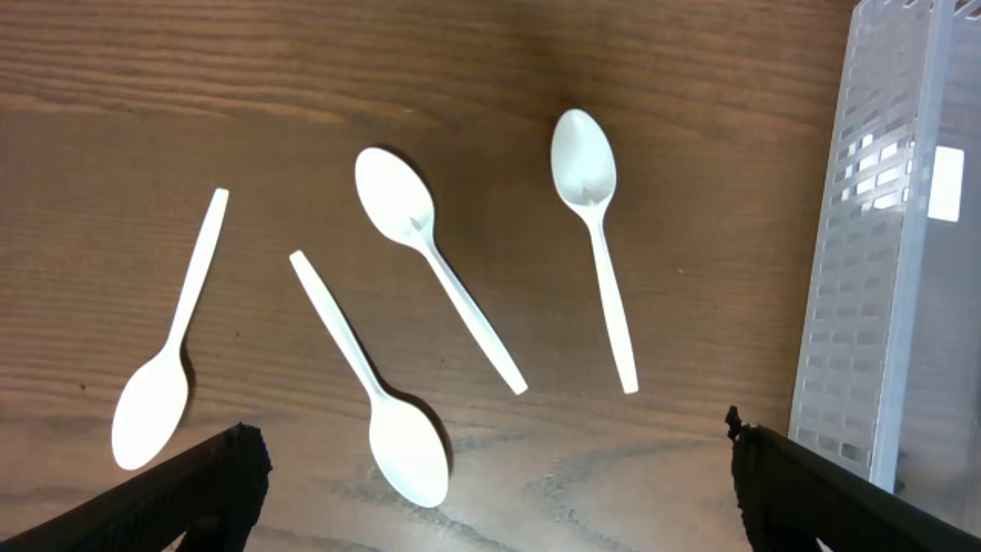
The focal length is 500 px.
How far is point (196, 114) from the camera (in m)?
0.316
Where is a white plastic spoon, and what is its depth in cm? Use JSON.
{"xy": [584, 167], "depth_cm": 29.6}
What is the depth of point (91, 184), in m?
0.313
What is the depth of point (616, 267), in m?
0.300
